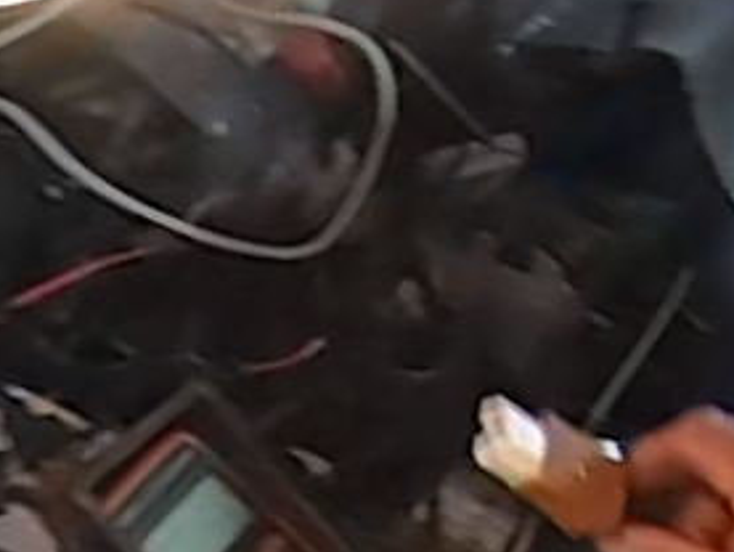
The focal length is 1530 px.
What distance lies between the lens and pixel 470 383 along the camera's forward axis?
0.929 m

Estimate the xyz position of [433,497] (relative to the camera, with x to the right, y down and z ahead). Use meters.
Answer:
(0.039, 0.131, 0.905)

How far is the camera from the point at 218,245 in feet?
3.180

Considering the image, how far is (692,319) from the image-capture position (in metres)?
0.949

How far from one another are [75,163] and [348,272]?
0.190 meters

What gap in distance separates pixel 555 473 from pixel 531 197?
529 millimetres

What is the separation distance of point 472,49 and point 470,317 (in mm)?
244

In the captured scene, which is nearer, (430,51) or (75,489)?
(75,489)

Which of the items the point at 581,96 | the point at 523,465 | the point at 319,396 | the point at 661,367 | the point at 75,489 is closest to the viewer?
the point at 523,465

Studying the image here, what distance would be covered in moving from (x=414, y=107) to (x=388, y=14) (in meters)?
0.066

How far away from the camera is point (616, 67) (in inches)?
42.08

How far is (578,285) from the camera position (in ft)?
3.239

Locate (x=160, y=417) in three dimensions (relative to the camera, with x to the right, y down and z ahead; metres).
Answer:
(-0.110, 0.075, 0.817)

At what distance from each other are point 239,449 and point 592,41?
434 millimetres

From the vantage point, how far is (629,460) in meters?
0.547

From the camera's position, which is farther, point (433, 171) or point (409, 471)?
point (433, 171)

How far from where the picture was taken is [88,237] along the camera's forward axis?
976 mm

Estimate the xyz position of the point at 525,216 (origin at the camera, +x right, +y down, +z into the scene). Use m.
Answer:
(0.109, -0.041, 1.052)

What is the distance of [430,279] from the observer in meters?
0.957

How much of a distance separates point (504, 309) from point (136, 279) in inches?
9.24

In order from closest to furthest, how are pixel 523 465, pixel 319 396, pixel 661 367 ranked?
pixel 523 465
pixel 319 396
pixel 661 367

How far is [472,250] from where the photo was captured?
941 mm
